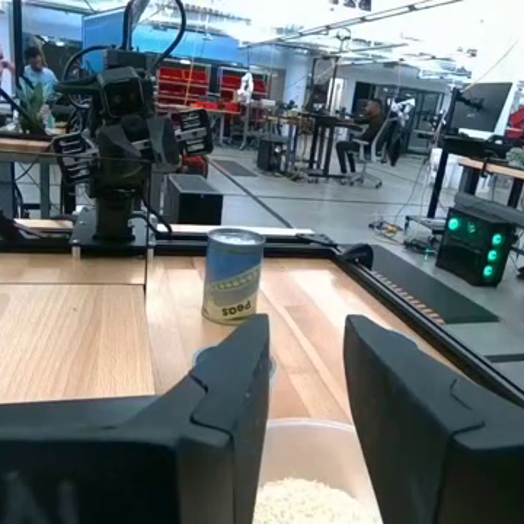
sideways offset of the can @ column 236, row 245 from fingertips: 4.0 cm left.
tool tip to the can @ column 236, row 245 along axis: 40.7 cm.
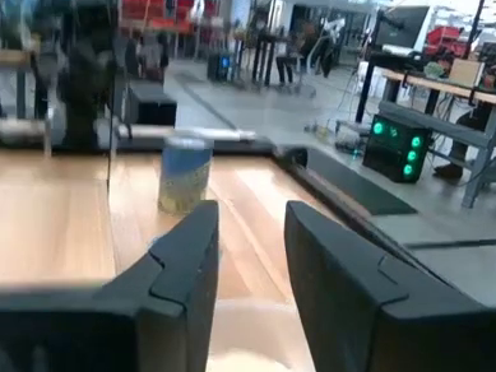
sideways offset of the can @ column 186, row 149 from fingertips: 4.4 cm left.
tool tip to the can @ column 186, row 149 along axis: 40.4 cm.
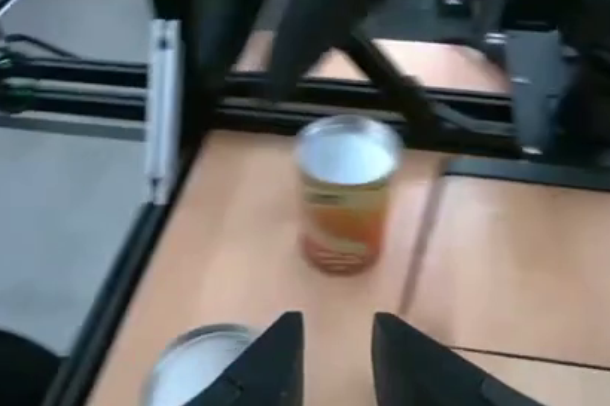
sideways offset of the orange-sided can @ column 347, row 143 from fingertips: 2.0 cm right.
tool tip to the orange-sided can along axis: 22.7 cm.
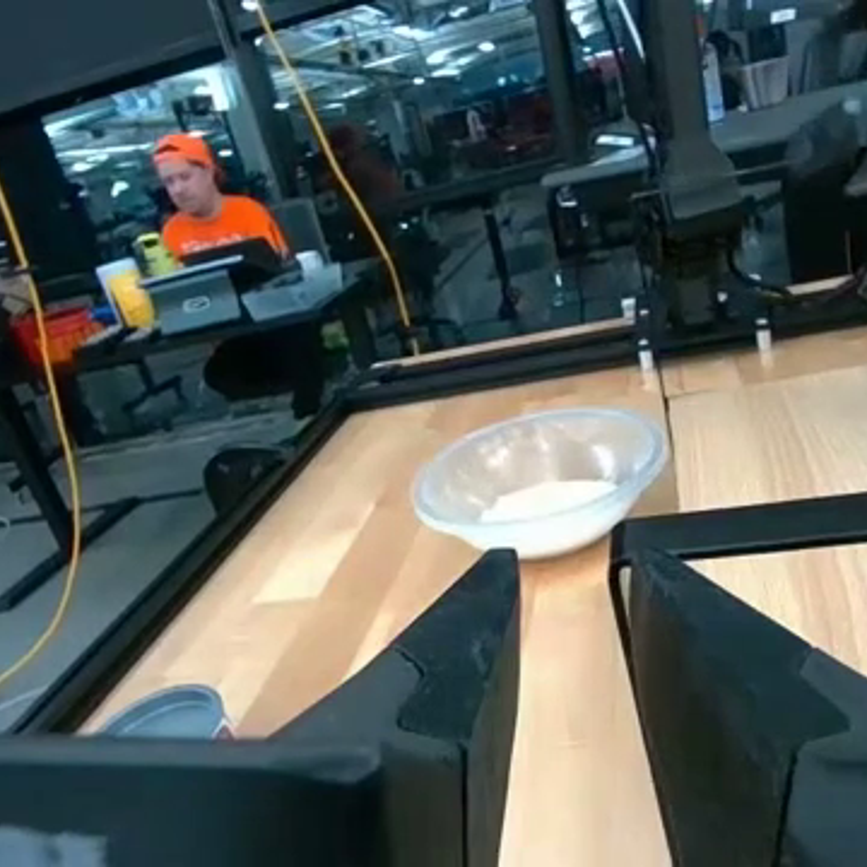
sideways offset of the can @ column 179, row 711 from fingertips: 15.9 cm left.
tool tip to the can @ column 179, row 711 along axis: 19.9 cm.
